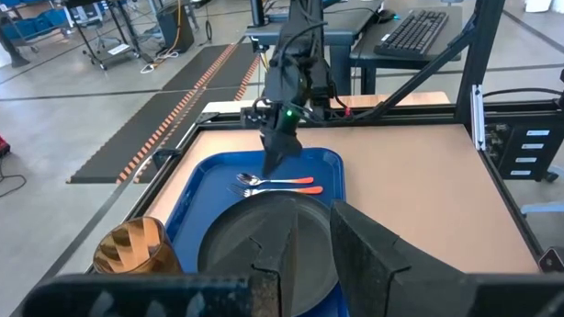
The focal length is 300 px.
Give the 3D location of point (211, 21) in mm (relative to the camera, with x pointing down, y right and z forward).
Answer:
(-2197, -1129, 4785)

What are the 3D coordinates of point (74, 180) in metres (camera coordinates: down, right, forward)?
(0.153, -1.437, 2.064)

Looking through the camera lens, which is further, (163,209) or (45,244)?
(45,244)

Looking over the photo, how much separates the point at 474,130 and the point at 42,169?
2711 mm

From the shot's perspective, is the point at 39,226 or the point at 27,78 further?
the point at 27,78

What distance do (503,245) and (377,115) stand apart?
16.74 inches

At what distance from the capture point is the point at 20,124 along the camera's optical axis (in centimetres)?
285.1

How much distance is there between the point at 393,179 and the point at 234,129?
462 millimetres

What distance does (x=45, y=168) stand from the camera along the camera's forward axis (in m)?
2.221

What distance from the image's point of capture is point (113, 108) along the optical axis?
111.89 inches

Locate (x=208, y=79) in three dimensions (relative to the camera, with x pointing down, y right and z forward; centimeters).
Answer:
(-82.0, -75.9, 310.2)

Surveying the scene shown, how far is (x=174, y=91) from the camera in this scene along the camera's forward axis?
116.84 inches

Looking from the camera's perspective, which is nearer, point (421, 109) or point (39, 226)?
point (421, 109)

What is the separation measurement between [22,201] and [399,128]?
2.370 m

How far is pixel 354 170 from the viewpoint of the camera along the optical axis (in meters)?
0.671

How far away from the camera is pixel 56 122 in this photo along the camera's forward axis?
9.090 feet

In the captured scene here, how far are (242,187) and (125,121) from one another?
2361mm

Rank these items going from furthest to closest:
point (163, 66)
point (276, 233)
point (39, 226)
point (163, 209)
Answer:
point (163, 66)
point (39, 226)
point (163, 209)
point (276, 233)

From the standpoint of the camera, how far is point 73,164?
2206mm

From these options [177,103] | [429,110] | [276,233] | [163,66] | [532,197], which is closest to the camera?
[276,233]

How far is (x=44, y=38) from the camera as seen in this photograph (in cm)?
508.0

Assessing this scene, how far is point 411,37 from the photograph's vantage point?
1024mm

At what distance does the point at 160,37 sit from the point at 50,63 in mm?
1653
